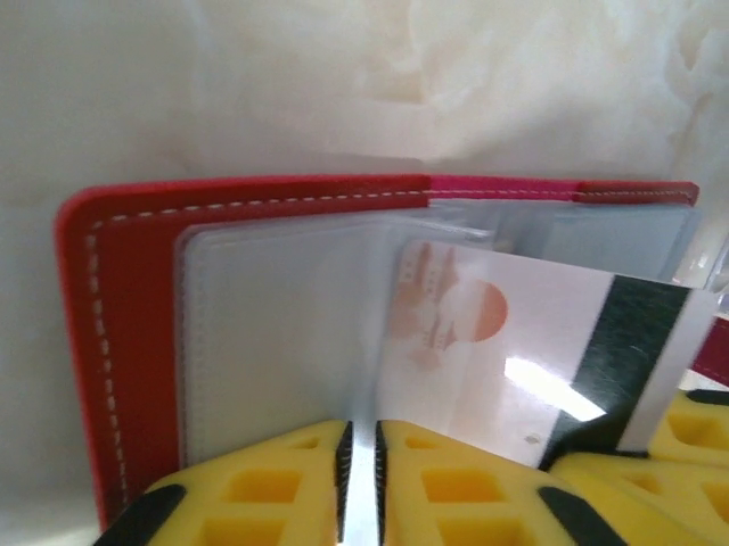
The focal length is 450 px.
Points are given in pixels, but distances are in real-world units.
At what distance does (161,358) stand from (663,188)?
13.4 cm

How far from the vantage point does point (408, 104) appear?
0.074 metres

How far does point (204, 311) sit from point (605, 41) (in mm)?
95

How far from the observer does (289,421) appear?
0.270 feet

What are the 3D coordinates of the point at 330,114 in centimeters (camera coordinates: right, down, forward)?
(-0.4, -2.5, 6.8)

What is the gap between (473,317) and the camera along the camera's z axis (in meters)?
0.089

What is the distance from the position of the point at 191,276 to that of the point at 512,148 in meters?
0.067

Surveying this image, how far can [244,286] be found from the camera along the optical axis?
0.067 meters

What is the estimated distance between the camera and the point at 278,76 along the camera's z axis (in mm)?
62

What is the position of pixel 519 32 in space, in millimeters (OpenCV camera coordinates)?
(29, -44, 80)

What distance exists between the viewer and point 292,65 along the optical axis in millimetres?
62

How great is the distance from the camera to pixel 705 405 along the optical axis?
0.316 feet

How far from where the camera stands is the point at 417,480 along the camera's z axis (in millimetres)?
66

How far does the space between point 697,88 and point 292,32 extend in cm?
11.6

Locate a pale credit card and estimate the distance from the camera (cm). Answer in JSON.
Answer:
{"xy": [513, 341], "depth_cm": 8.9}

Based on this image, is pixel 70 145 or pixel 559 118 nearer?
pixel 70 145

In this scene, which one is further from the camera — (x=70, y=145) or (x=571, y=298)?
(x=571, y=298)
